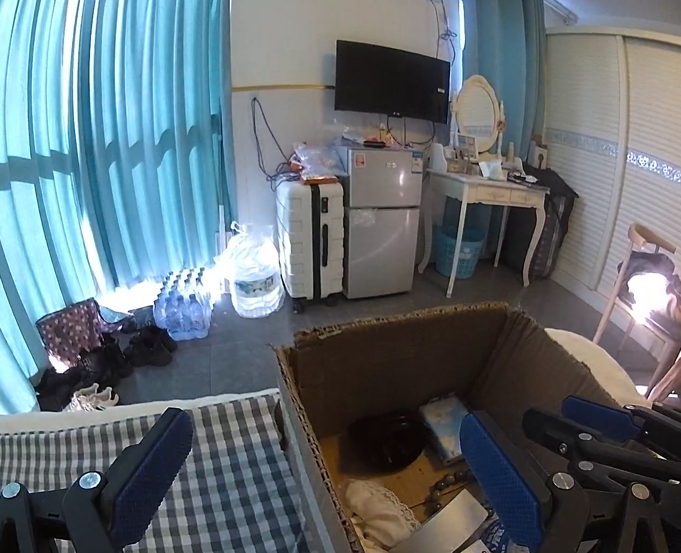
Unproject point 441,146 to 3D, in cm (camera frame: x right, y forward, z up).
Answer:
(58.7, 174.5, 77.2)

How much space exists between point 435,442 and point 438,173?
5.729ft

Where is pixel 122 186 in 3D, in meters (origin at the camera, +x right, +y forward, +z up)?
(-1.229, 1.527, 0.565)

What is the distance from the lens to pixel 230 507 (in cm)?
23.1

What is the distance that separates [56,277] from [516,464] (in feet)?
6.011

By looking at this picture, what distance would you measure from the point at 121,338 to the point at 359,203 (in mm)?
1303

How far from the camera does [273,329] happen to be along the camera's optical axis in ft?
4.976

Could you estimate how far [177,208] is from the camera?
66.80 inches

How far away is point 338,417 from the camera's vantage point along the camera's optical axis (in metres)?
0.288

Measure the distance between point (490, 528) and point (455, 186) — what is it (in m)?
1.741

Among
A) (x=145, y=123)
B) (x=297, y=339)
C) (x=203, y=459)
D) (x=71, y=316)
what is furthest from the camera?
(x=145, y=123)

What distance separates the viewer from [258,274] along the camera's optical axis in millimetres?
1519

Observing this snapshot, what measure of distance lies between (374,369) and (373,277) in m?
1.486

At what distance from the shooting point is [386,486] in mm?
258

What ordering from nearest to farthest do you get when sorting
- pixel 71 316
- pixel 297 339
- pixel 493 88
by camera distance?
pixel 297 339 < pixel 71 316 < pixel 493 88

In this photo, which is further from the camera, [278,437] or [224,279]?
[224,279]

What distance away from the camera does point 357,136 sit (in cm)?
163.6

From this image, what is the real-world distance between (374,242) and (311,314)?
1.592 ft

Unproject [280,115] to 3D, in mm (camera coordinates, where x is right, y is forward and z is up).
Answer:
(-309, 1612, 890)

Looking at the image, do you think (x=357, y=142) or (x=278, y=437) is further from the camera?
(x=357, y=142)

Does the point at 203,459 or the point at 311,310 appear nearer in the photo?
the point at 203,459

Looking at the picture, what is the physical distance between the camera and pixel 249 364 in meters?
1.281

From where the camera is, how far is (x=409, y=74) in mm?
1617
